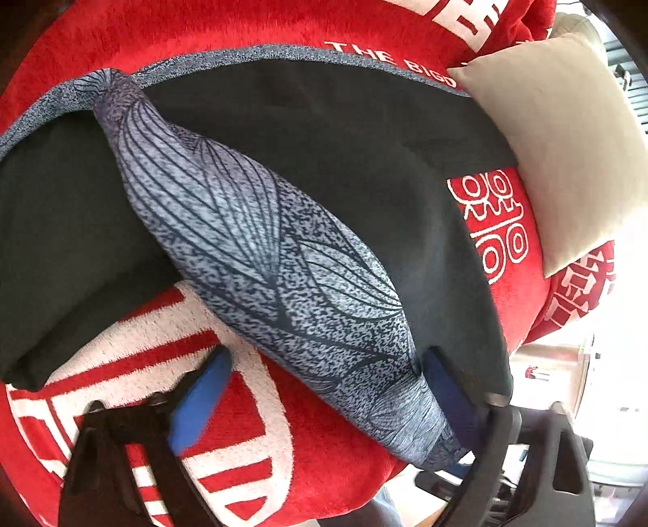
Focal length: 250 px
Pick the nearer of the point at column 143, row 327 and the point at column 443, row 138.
the point at column 143, row 327
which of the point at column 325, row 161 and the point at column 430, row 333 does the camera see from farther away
the point at column 430, row 333
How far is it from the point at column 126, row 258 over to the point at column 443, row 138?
about 0.260 m
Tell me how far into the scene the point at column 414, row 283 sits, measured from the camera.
about 0.147 m
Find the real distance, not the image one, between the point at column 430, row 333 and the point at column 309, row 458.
about 0.112 m
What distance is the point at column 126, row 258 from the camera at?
about 0.093 m
